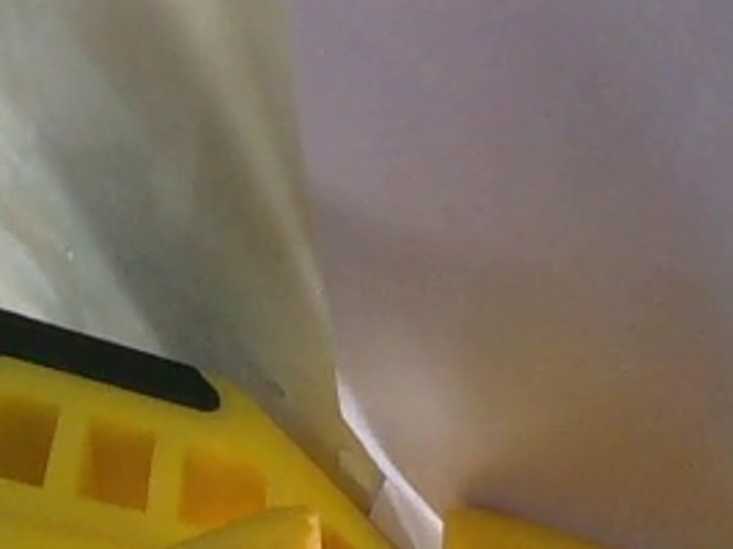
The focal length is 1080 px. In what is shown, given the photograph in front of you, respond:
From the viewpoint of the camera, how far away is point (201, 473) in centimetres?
12.4

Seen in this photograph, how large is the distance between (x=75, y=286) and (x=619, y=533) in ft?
0.349

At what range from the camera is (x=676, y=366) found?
0.084 metres

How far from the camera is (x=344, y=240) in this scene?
0.367 feet

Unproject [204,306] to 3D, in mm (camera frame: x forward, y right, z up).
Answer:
(143, -21, -4)

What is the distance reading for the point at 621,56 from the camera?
3.00 inches

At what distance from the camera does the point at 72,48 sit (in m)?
0.143

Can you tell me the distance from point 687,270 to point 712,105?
0.044ft

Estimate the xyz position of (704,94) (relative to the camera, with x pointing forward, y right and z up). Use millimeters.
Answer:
(72, 23, 12)

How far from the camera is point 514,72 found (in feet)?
0.279

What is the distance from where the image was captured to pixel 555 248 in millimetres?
89

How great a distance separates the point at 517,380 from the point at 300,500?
0.118 feet

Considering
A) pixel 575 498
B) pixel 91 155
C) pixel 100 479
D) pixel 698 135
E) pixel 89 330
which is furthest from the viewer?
pixel 89 330

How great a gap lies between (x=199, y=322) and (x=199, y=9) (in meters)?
0.046

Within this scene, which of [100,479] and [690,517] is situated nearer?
[690,517]

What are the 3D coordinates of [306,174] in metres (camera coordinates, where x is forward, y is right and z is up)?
(0.113, -0.006, 0.011)

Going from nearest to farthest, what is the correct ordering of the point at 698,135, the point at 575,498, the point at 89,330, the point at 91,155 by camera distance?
the point at 698,135 < the point at 575,498 < the point at 91,155 < the point at 89,330

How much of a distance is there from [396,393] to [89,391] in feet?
0.113

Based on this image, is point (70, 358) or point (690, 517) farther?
point (70, 358)

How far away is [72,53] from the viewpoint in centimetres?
14.4

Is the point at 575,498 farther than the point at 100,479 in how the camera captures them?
No

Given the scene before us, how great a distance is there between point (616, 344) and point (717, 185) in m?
0.018

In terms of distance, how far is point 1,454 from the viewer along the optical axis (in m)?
0.118
